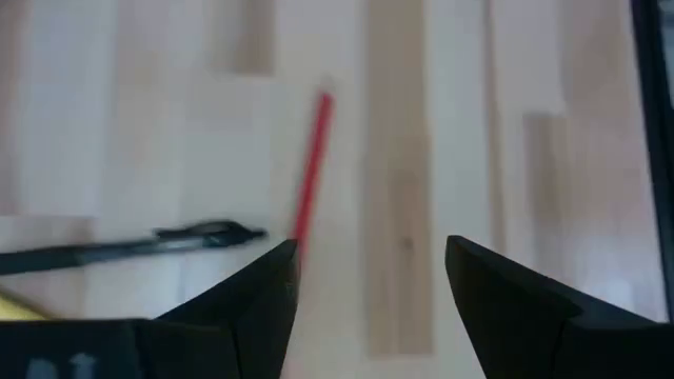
The distance from the gripper fingertips to the red stick seen at (323, 111) is what? (Unit: millimetres)
107 millimetres
